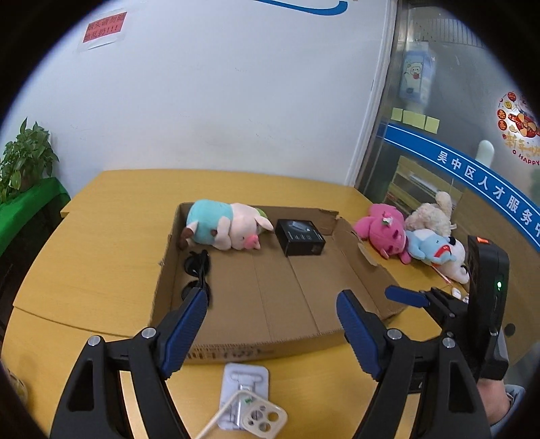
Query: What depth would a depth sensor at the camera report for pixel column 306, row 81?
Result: 66.1 cm
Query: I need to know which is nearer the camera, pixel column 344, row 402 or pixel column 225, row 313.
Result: pixel column 344, row 402
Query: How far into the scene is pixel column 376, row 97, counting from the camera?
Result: 72.5 cm
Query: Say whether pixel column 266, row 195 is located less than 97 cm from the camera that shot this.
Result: yep
